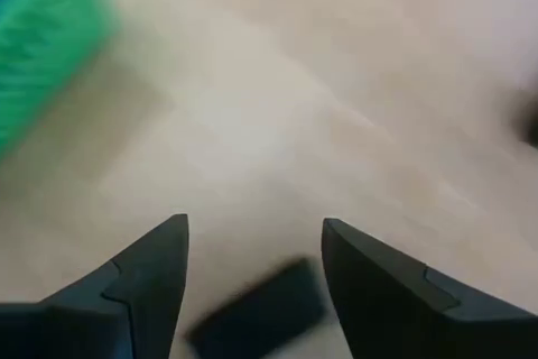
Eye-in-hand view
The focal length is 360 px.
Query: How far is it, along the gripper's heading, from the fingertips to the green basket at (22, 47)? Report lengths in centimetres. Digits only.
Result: 3.2
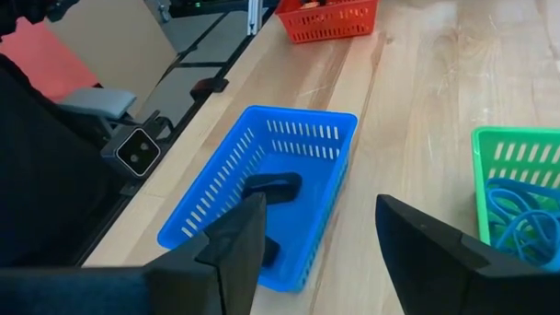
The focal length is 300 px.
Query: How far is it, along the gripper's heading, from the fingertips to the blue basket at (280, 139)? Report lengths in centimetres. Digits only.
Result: 19.5
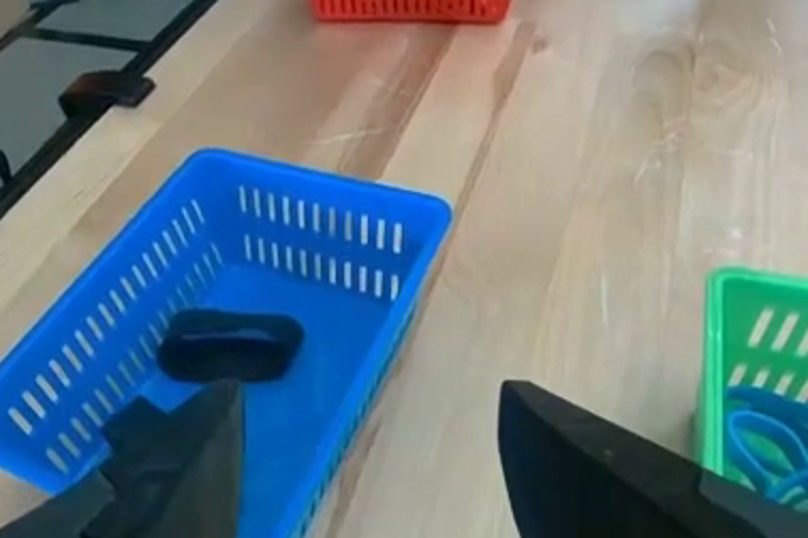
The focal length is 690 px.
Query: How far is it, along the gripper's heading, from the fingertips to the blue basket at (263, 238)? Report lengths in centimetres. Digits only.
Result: 19.6
